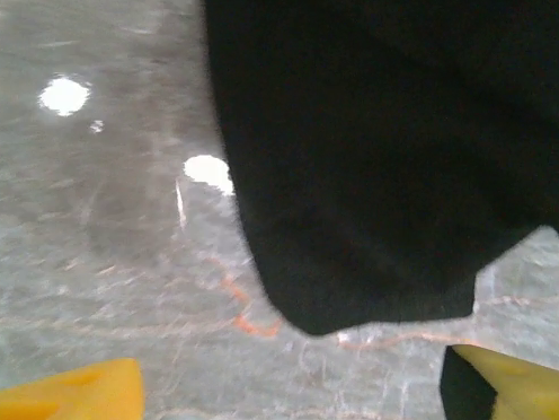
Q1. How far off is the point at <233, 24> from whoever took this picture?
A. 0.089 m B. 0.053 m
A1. A

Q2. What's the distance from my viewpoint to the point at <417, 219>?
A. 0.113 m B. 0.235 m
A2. A

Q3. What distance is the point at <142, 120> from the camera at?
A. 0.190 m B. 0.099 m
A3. B

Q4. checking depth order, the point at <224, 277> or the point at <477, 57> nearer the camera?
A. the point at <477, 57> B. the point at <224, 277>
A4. A

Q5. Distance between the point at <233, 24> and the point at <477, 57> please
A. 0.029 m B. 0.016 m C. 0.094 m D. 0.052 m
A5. D

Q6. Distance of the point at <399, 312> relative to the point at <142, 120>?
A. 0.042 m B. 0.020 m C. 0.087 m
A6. C

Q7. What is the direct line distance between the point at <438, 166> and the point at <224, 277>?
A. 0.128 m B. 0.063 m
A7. B

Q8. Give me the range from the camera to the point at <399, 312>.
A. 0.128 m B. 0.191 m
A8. A

